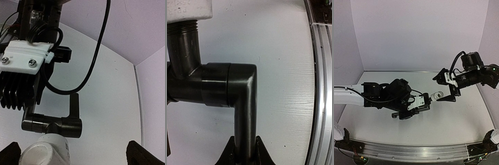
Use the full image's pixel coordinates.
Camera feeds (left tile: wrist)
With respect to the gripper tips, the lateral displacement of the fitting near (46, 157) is 0.027 meters to the left.
